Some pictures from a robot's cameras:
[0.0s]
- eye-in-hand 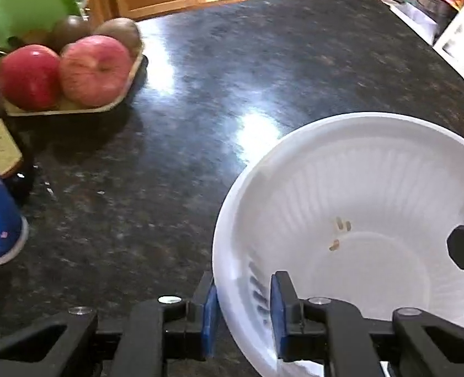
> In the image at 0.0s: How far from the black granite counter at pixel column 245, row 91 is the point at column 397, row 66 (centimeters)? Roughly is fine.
20 cm
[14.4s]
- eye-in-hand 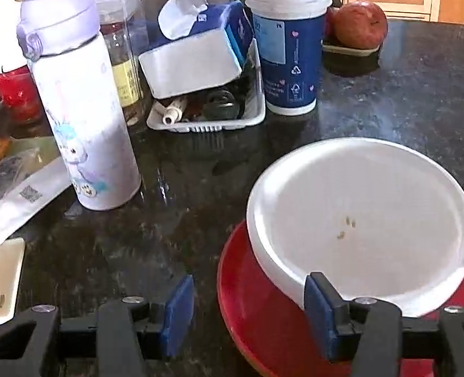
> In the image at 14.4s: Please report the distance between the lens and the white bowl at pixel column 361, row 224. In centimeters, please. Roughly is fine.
27 cm
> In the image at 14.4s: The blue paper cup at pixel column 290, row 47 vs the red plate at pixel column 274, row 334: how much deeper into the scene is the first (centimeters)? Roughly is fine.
15 cm
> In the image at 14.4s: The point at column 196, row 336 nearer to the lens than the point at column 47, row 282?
Yes
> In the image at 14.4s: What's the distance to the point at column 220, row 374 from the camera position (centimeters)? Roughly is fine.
25 cm
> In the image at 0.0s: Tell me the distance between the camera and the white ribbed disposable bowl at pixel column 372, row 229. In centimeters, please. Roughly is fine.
19 cm
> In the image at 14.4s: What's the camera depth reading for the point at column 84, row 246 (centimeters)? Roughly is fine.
34 cm
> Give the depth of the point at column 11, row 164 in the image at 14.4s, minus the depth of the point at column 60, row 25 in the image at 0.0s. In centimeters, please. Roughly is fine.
-8 cm
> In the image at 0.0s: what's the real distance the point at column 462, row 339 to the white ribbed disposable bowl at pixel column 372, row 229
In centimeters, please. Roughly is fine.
11 cm
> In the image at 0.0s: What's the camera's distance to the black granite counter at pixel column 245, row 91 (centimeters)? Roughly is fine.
46 cm
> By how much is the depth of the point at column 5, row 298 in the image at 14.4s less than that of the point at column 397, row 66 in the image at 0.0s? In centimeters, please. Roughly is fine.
18 cm
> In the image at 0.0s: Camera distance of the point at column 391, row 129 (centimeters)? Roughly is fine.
17 cm
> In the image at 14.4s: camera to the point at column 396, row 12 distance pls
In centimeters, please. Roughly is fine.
246 cm
